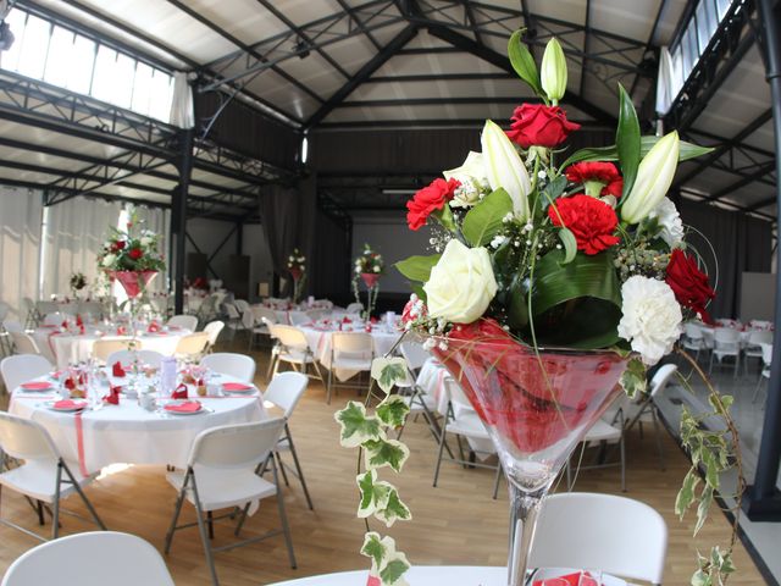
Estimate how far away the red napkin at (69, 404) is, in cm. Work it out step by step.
Endpoints: (52, 405), (87, 405)
Real size ≈ 18.7 cm
Size in the image = 87 - 52 = 35 px
Focal length ≈ 620 px
Depth = focal length * real size / size in the image = 620 * 18.7 / 35 = 331.3 cm
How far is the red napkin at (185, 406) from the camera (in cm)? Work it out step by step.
Endpoints: (163, 408), (202, 406)
Real size ≈ 21.2 cm
Size in the image = sqrt((202 - 163)^2 + (408 - 406)^2) = 39 px
Depth = focal length * real size / size in the image = 620 * 21.2 / 39 = 337.0 cm
